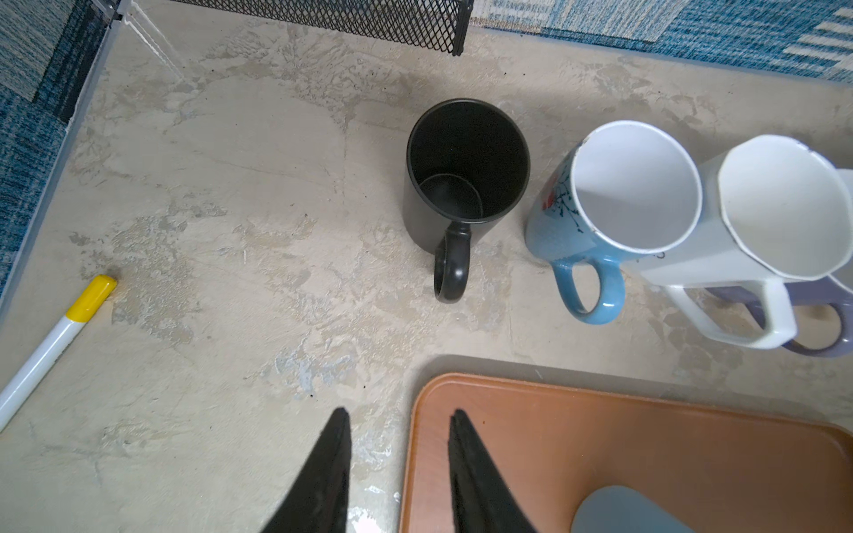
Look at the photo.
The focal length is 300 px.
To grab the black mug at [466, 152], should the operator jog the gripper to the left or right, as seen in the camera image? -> right
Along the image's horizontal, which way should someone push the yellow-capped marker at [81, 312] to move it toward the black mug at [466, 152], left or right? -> right
